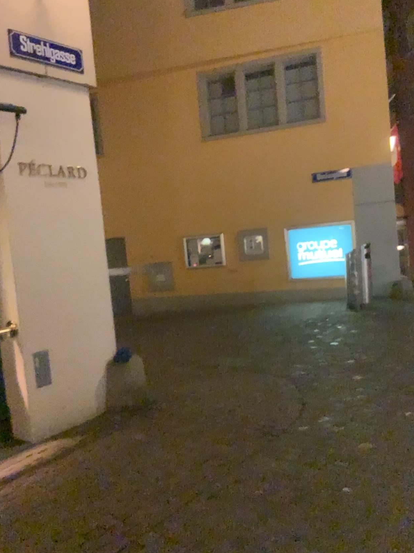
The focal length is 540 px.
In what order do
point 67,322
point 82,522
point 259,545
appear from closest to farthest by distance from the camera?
point 259,545 < point 82,522 < point 67,322

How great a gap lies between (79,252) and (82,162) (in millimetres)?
823

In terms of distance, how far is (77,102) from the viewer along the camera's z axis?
16.1ft

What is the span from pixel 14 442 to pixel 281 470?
222 centimetres

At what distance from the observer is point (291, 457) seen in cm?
363

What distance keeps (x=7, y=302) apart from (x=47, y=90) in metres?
1.86

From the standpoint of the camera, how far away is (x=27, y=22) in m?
4.46

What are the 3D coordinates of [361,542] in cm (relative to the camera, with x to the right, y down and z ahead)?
(74, 127, 256)

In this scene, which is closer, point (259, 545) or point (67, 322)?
point (259, 545)

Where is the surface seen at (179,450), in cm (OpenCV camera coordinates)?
(-20, 129, 399)

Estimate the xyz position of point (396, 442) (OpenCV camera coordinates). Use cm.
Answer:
(129, 113, 365)

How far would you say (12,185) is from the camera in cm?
441

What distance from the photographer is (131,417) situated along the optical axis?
4759mm

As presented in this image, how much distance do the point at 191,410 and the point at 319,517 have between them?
2.15m

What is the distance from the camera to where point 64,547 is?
2.86 meters

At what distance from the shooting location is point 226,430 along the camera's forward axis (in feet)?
14.1

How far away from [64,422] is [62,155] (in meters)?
2.34

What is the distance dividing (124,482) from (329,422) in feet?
5.40

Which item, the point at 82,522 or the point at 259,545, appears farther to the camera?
the point at 82,522

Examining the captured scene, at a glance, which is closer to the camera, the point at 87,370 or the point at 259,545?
the point at 259,545

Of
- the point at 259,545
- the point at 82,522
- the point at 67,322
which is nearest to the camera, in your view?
the point at 259,545

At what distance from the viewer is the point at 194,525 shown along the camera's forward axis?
291cm

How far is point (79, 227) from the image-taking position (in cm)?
489
